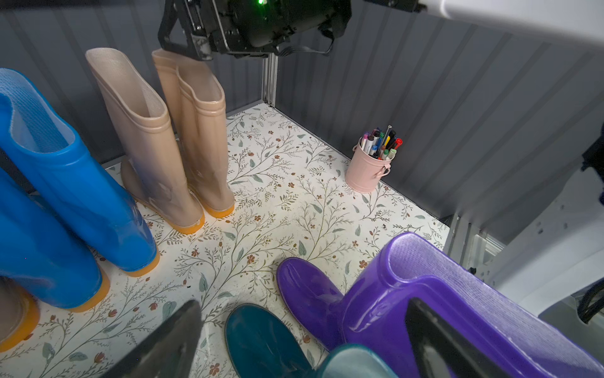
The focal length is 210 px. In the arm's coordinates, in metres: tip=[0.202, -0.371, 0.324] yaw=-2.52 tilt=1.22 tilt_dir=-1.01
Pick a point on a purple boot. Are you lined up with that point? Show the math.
Purple boot: at (361, 317)
Going straight down, the gripper lands at: (268, 366)
Error right in the picture ≈ 0.085 m
Error up in the picture ≈ 0.030 m
Picture right, in the arm's axes = (cos(yaw), sin(yaw)) = (cos(-2.52), sin(-2.52)) = (-0.813, -0.582)
Picture up, in the arm's axes = (-sin(yaw), cos(yaw)) = (0.582, -0.813)
Move = error right * picture right + error up * picture up = 0.085 * (-0.813, -0.582) + 0.030 * (0.582, -0.813) = (-0.052, -0.074) m
Goal = tip + move = (0.202, -0.371) + (-0.052, -0.074) = (0.150, -0.445) m
Distance to move = sqrt((-0.052)^2 + (-0.074)^2) = 0.090 m
Lined up (within 0.02 m)? 0.090 >= 0.02, so no
